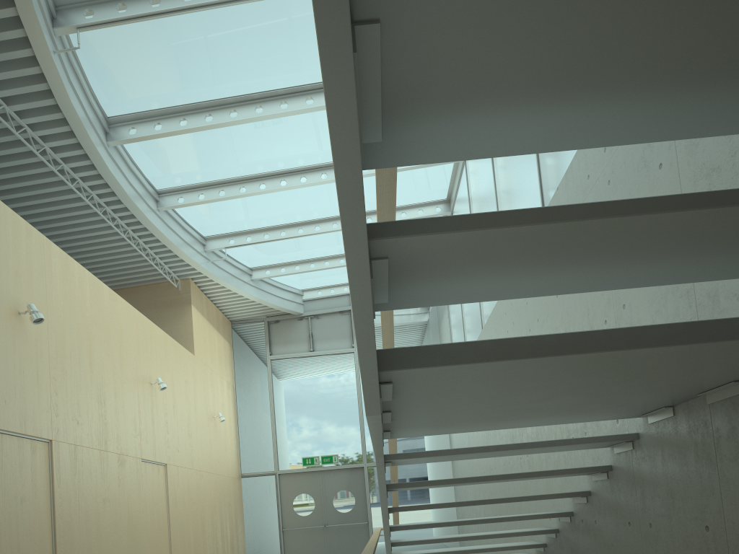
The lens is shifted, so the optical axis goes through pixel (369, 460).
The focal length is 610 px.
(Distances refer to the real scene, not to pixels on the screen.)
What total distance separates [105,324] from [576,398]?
6371 mm

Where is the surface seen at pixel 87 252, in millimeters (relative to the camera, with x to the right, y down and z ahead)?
(-4347, -3204, 9458)

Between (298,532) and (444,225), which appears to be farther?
(298,532)

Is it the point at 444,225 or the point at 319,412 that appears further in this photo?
the point at 319,412

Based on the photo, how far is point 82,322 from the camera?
22.3ft

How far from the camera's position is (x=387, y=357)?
6.01 ft

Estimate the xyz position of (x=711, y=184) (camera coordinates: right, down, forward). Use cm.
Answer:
(148, -119, 265)

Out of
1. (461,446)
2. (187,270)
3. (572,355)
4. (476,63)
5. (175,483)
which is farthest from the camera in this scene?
(461,446)

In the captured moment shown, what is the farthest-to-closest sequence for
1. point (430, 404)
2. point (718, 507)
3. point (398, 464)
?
point (398, 464) → point (718, 507) → point (430, 404)

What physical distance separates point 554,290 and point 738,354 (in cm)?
74

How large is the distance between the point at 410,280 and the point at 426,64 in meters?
0.59

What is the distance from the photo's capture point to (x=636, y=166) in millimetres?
3361

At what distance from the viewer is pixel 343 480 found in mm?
13700

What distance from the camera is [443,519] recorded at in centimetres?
1352

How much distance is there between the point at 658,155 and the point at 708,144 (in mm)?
479

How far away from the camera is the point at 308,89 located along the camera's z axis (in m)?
7.15

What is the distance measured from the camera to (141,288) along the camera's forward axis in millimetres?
11061

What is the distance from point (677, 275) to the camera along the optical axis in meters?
1.72

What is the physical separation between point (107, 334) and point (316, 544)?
290 inches

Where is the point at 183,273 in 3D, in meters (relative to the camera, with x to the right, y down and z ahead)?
(-3.26, -3.29, 10.76)

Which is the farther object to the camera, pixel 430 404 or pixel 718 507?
pixel 718 507

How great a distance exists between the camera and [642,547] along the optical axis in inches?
146

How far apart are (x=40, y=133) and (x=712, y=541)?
7.30 meters
